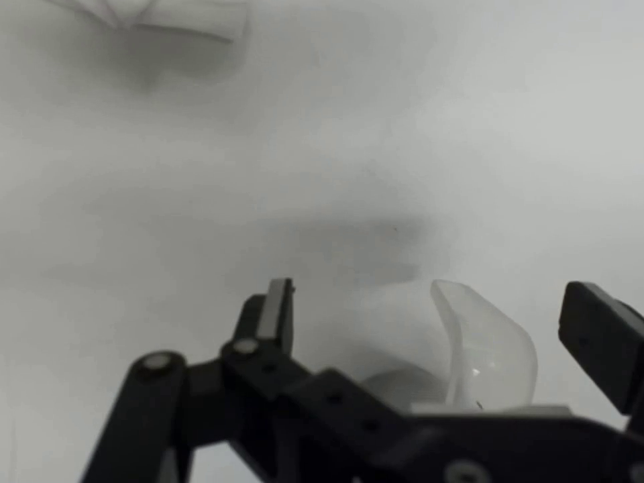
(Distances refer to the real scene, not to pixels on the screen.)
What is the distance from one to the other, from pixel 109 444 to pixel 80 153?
175mm

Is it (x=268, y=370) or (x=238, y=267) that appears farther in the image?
(x=238, y=267)

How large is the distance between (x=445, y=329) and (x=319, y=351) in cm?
6.2

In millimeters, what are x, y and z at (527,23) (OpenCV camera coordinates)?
(98, -103, 232)

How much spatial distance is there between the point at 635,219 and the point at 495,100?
0.302 feet

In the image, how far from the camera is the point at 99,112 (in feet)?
0.739

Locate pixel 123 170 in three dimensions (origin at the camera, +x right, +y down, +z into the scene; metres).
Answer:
(-0.091, -0.033, 0.227)

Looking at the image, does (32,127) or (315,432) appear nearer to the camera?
(315,432)

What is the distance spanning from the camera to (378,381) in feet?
0.783

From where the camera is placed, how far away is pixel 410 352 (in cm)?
23.9

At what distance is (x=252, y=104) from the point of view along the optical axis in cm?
22.8

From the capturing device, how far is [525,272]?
0.239 meters

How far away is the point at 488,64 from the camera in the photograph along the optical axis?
0.232m

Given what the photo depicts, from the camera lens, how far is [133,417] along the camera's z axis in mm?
91

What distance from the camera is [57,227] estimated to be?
228 mm

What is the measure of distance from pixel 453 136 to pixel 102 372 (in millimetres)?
200

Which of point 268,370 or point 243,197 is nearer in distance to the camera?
point 268,370

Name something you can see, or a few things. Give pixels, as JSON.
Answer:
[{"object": "see-through handle", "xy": [492, 349]}]
